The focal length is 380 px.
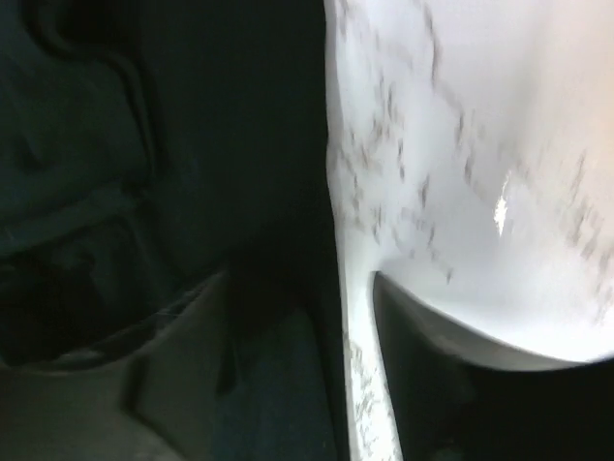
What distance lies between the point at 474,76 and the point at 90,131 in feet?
0.47

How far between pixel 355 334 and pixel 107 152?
0.13 meters

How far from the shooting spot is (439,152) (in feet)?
0.42

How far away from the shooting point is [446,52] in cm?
11.7

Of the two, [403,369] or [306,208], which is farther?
[306,208]

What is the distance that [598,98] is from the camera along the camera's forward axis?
0.11 m

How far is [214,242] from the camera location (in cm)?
15.9

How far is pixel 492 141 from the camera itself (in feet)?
0.40

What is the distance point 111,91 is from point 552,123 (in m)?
0.15

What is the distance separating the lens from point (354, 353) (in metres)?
0.17

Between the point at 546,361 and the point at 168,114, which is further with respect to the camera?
the point at 168,114

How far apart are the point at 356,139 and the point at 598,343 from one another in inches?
4.41

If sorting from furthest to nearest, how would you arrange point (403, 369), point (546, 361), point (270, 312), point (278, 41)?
point (270, 312), point (278, 41), point (403, 369), point (546, 361)

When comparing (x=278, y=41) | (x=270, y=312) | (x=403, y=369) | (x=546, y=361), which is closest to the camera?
(x=546, y=361)

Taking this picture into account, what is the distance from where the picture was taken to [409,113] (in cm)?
12.7

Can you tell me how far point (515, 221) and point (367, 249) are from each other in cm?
5.3

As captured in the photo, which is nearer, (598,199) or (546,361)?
(546,361)

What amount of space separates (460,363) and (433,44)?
9.6cm

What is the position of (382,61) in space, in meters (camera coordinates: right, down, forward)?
(0.025, -0.056, 0.124)

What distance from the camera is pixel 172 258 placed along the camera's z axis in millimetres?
169

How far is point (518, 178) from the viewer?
12.3 centimetres

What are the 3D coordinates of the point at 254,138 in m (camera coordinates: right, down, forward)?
(-0.020, -0.035, 0.142)

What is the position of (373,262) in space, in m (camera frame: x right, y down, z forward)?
(0.026, 0.013, 0.151)
